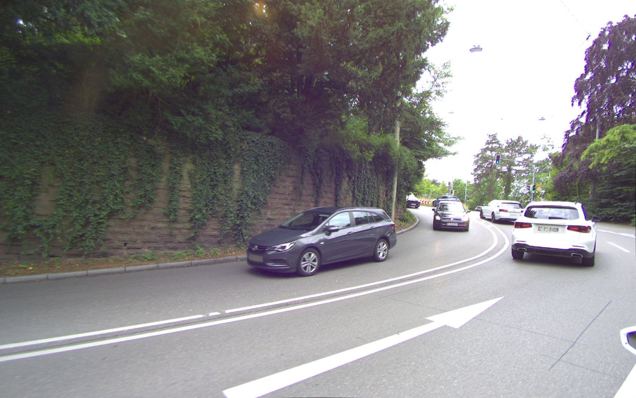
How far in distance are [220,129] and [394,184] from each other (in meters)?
10.5

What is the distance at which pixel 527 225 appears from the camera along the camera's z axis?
8310mm

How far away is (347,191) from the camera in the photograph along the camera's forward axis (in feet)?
44.6

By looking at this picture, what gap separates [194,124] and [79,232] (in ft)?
12.8

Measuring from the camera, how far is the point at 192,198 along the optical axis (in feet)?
30.4

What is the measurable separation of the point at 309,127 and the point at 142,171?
646 cm

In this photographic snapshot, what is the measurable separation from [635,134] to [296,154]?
2595 cm

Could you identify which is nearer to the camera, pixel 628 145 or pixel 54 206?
pixel 54 206

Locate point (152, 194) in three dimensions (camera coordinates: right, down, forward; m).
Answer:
(-4.51, -0.18, 8.78)

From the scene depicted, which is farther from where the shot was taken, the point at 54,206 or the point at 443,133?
the point at 443,133

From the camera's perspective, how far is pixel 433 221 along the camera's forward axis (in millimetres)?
17597

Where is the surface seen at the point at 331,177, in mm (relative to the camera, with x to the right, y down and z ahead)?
(442, -912, 12968)

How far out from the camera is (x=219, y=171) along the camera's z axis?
31.8ft

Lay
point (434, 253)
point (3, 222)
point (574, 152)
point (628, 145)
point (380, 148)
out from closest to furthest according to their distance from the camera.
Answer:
point (3, 222) < point (434, 253) < point (380, 148) < point (628, 145) < point (574, 152)

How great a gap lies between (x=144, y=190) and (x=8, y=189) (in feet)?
8.84

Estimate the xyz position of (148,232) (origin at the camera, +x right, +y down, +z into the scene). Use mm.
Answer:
(-4574, 788, 8701)

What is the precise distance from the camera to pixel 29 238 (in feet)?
24.7

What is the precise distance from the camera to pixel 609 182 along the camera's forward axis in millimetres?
25878

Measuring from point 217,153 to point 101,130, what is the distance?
2882 millimetres

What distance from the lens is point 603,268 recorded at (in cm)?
774

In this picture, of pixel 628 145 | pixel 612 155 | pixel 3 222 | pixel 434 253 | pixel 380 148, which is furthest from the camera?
pixel 612 155

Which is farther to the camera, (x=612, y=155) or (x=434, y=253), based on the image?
(x=612, y=155)

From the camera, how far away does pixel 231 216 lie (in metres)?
9.70
